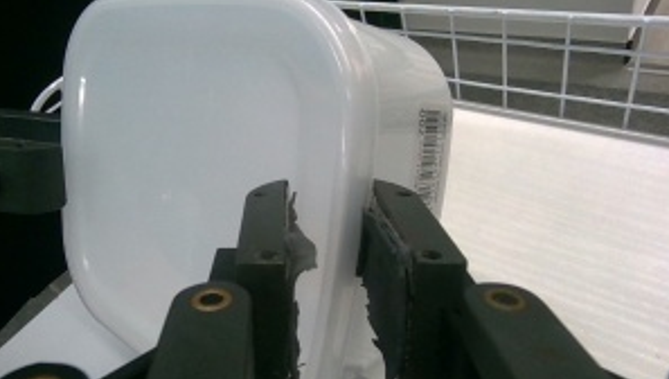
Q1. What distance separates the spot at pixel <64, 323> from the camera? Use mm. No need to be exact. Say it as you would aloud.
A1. Four hundred eighty millimetres

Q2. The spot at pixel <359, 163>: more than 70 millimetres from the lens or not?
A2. Yes

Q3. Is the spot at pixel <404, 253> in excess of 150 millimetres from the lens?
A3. No

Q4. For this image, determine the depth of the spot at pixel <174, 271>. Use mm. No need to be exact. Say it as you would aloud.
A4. One hundred seventy-five millimetres

